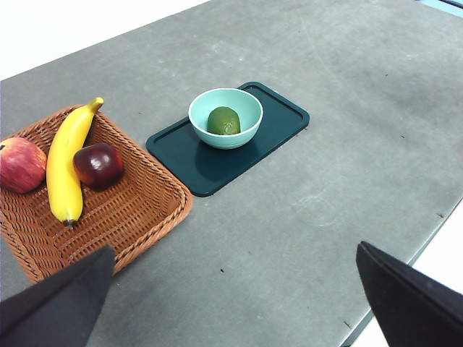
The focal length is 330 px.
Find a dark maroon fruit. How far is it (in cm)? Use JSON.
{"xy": [98, 165], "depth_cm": 44.0}
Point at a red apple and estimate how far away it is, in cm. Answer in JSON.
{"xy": [20, 164], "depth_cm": 43.4}
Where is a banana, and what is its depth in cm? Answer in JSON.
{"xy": [65, 167], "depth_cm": 45.4}
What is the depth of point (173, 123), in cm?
58.1
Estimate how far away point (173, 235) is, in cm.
44.7
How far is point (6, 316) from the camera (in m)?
0.076
